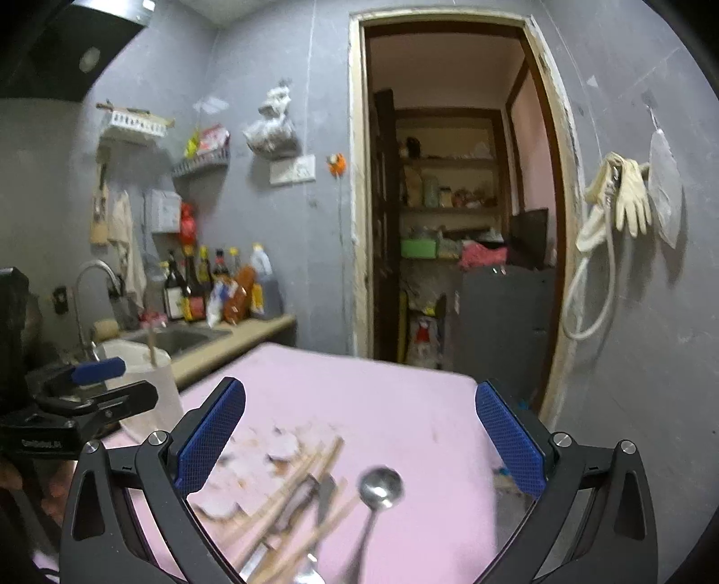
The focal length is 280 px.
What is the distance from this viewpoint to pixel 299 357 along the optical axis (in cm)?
58.1

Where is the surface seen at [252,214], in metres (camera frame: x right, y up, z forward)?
(-0.383, 0.313, 0.932)

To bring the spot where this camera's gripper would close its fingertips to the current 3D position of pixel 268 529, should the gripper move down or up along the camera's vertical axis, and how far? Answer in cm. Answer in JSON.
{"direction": "down", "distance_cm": 17.7}

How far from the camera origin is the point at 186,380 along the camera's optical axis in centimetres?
47.9

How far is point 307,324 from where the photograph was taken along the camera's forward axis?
0.954 m

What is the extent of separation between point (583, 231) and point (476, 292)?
0.595 meters

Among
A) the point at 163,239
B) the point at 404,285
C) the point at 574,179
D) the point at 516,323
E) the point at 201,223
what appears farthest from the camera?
the point at 404,285

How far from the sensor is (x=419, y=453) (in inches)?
11.46

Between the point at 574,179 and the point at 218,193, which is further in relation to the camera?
the point at 218,193

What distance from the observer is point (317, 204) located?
864mm

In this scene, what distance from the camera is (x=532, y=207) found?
1383mm

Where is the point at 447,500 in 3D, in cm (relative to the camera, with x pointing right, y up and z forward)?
(9.0, -19.9, 21.1)

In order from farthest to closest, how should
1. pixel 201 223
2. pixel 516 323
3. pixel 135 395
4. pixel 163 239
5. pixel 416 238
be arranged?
pixel 416 238, pixel 516 323, pixel 201 223, pixel 163 239, pixel 135 395

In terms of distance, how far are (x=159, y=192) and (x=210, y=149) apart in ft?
0.867

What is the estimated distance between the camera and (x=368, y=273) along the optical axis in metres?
0.894

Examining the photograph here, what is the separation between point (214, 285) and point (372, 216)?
63.1 centimetres

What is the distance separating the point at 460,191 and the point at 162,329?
2.066 m

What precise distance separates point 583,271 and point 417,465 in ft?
2.252

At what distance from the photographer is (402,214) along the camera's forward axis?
80.31 inches

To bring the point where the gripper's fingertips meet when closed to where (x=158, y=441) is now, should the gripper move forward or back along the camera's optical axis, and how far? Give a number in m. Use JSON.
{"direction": "back", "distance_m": 0.071}

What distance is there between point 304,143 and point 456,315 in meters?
0.994

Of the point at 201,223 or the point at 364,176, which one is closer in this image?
the point at 364,176

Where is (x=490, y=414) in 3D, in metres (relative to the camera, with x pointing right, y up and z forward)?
(0.049, -0.042, 0.087)

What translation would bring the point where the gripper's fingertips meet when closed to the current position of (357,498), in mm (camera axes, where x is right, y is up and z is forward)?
(0, -164, 98)

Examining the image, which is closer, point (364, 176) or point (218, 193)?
point (364, 176)

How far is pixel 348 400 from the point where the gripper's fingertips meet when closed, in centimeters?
31.7

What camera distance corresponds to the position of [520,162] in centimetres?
148.0
